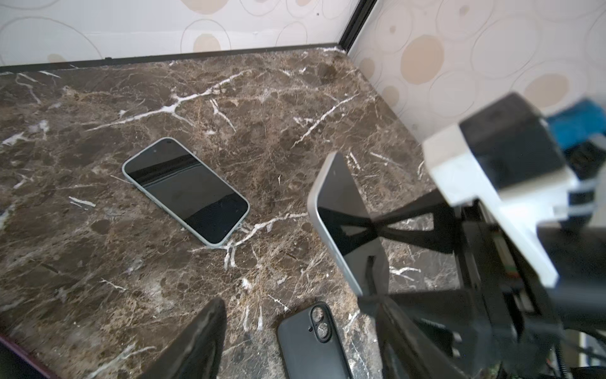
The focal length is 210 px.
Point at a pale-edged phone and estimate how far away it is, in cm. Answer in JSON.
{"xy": [169, 174], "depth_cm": 27.3}
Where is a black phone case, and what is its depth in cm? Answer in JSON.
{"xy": [314, 359], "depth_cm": 25.2}
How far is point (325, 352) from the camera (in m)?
0.260
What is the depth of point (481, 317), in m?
0.110
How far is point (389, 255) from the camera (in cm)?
36.3
